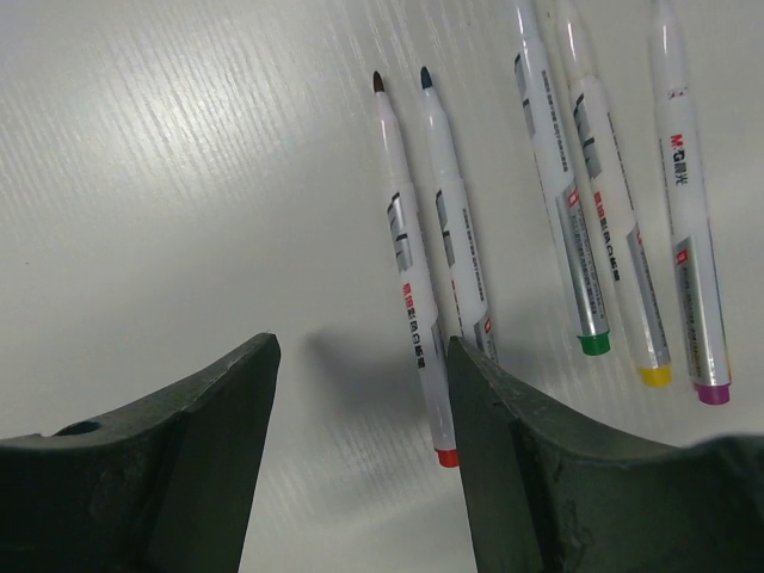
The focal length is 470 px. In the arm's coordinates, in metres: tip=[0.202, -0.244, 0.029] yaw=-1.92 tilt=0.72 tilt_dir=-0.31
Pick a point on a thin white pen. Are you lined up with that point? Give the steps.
Thin white pen: pixel (457, 229)
Where the gripper would land, going straight down: (386, 336)
Error right in the image ≈ 0.024 m
Error up in the image ≈ 0.037 m
Image right, in the arm's axes = (cos(yaw), sin(yaw)) = (cos(-1.92), sin(-1.92)) = (-0.342, -0.940)
Image up, in the arm's axes = (-sin(yaw), cos(yaw)) = (0.940, -0.342)
Move = error right × image right + error up × image up = 0.024 × (-0.342, -0.940) + 0.037 × (0.940, -0.342) = (0.027, -0.035) m
Target = tip + move = (0.202, -0.244) + (0.027, -0.035) = (0.229, -0.279) m
Distance to move = √(0.027² + (-0.035)²) = 0.044 m
Lined up (within 0.02 m)? 0.044 ≥ 0.02, so no
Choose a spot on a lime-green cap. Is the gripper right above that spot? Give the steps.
Lime-green cap: pixel (595, 345)
Where the gripper would land, going straight down: (386, 336)
Error right in the image ≈ 0.069 m
Error up in the image ≈ 0.000 m
Image right, in the arm's axes = (cos(yaw), sin(yaw)) = (cos(-1.92), sin(-1.92)) = (-0.342, -0.940)
Image up, in the arm's axes = (-sin(yaw), cos(yaw)) = (0.940, -0.342)
Move = error right × image right + error up × image up = 0.069 × (-0.342, -0.940) + 0.000 × (0.940, -0.342) = (-0.024, -0.065) m
Target = tip + move = (0.202, -0.244) + (-0.024, -0.065) = (0.178, -0.309) m
Distance to move = √((-0.024)² + (-0.065)²) = 0.069 m
Lined up (within 0.02 m)? 0.069 ≥ 0.02, so no
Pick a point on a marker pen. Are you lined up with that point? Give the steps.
Marker pen: pixel (627, 262)
Where the gripper would land, going straight down: (386, 336)
Error right in the image ≈ 0.077 m
Error up in the image ≈ 0.027 m
Image right, in the arm's axes = (cos(yaw), sin(yaw)) = (cos(-1.92), sin(-1.92)) = (-0.342, -0.940)
Image up, in the arm's axes = (-sin(yaw), cos(yaw)) = (0.940, -0.342)
Move = error right × image right + error up × image up = 0.077 × (-0.342, -0.940) + 0.027 × (0.940, -0.342) = (-0.001, -0.082) m
Target = tip + move = (0.202, -0.244) + (-0.001, -0.082) = (0.201, -0.326) m
Distance to move = √((-0.001)² + (-0.082)²) = 0.082 m
Lined up (within 0.02 m)? 0.082 ≥ 0.02, so no
